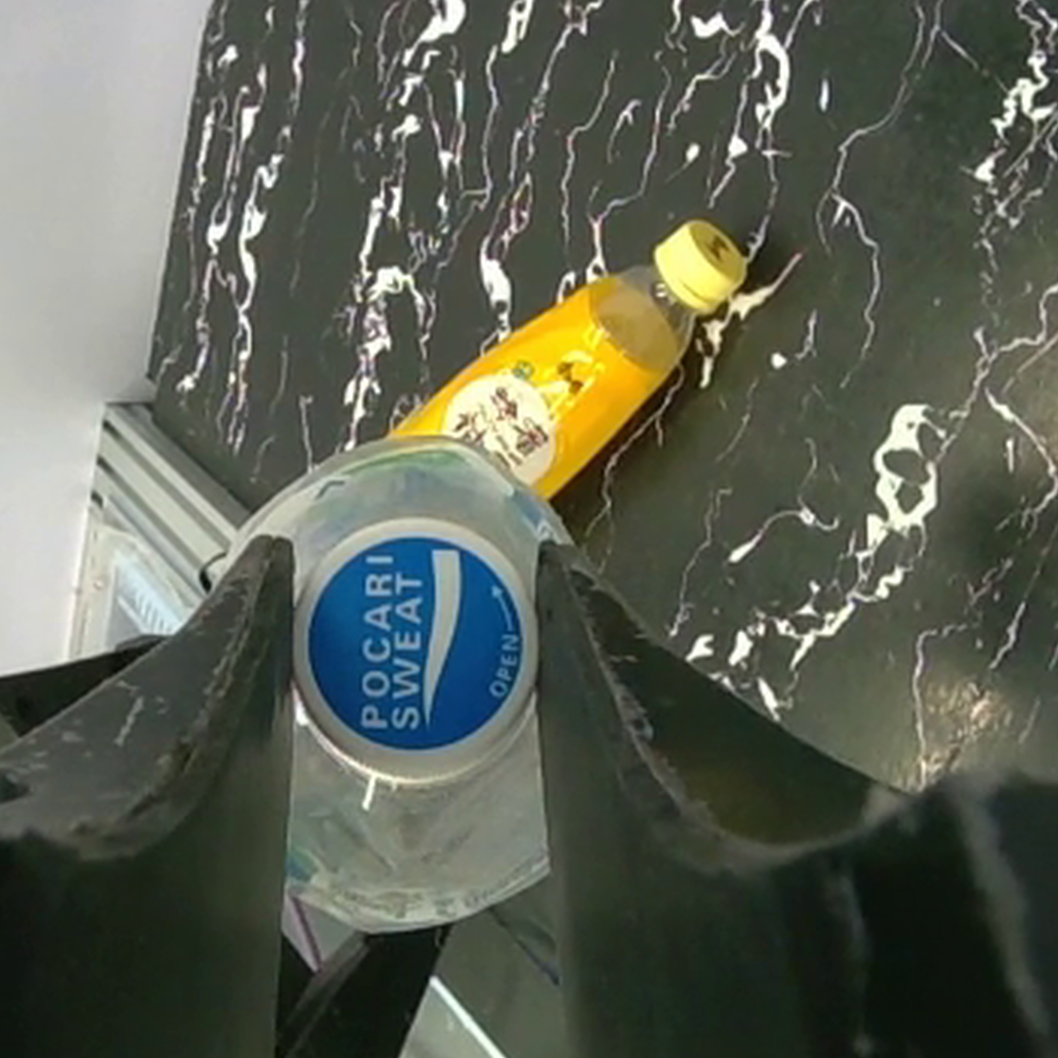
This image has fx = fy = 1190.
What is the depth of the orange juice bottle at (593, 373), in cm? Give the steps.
True size ≈ 5.1 cm
Endpoints: (544, 315), (630, 416)
Size in pixels = √((630 − 544)² + (416 − 315)²) = 133 px
Distance = focal length × true size / size in pixels = 1190 × 5.1 / 133 = 45.6 cm
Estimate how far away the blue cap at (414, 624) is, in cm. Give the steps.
True size ≈ 2.8 cm
Endpoints: (414, 521), (414, 778)
Size in pixels = 778 − 521 = 257 px
Distance = focal length × true size / size in pixels = 1190 × 2.8 / 257 = 13.0 cm
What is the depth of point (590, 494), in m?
0.511
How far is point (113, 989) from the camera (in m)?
0.045
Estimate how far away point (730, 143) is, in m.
0.450
